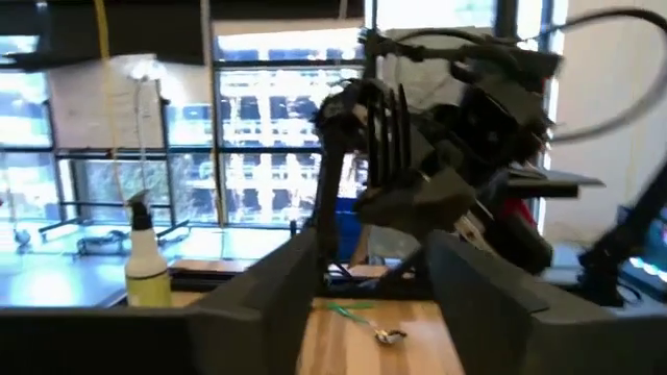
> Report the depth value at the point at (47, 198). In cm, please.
roughly 341.3cm
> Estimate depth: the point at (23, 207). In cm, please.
roughly 343.0cm
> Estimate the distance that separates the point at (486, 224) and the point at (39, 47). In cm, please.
roughly 432.3cm
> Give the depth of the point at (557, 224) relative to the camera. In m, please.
roughly 3.141m
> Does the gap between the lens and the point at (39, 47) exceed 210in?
no
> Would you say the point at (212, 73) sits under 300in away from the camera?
yes
